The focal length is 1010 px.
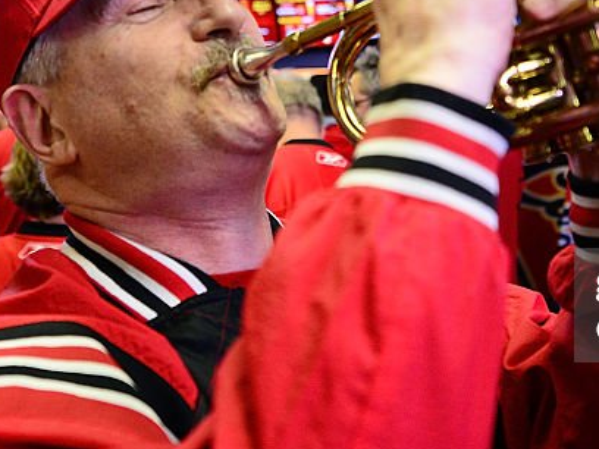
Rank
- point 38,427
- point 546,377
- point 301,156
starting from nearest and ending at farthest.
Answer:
point 38,427
point 546,377
point 301,156

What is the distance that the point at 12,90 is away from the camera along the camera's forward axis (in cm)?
134

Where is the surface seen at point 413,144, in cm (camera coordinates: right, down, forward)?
(9, -6, 76)

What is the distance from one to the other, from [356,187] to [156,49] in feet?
1.83

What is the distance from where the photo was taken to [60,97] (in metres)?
1.30

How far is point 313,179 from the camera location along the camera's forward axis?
329cm

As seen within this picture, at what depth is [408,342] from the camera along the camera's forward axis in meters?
0.72

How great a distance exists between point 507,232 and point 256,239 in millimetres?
2236

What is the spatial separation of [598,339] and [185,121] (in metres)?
0.55

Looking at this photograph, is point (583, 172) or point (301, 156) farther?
point (301, 156)

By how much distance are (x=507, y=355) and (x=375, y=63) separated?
8.14ft

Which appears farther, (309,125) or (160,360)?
(309,125)

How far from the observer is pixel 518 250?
3998mm

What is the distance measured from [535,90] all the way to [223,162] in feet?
1.25

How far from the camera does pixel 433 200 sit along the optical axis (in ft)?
2.44

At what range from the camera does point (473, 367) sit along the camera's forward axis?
75 centimetres

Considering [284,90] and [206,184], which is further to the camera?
[284,90]

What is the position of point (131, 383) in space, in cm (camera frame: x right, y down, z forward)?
(-15, 15, 98)

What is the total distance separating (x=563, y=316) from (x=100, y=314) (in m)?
0.55

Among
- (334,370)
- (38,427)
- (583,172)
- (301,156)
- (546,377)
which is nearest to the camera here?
(334,370)

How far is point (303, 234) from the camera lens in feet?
2.58

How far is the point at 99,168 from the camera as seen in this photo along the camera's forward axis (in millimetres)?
1266

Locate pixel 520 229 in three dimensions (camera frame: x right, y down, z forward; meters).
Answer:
(0.92, 0.02, 4.12)
